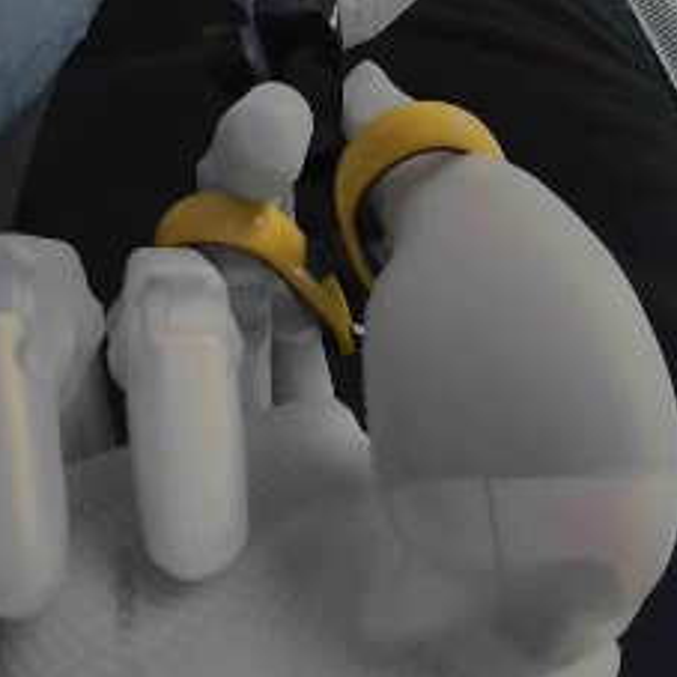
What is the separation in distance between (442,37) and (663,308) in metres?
0.739

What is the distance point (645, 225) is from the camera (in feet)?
2.630

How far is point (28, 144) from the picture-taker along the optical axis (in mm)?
261

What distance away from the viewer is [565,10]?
0.929 meters

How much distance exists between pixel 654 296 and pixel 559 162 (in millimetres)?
343

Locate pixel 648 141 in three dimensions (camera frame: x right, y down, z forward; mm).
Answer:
(883, -387, 868)

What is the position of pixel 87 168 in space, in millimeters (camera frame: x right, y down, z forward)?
(-422, -206, 564)

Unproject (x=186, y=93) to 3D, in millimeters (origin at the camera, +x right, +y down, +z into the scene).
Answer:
(-278, -340, 626)

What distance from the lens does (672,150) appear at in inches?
34.62

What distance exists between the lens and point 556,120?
2.672ft

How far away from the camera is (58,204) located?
54.3 cm

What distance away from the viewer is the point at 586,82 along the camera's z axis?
87.0 cm

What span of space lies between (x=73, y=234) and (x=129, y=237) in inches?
3.83

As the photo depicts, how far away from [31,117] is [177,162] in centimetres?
35.1

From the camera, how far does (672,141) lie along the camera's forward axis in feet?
2.913

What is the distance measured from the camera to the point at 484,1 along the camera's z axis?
862 mm
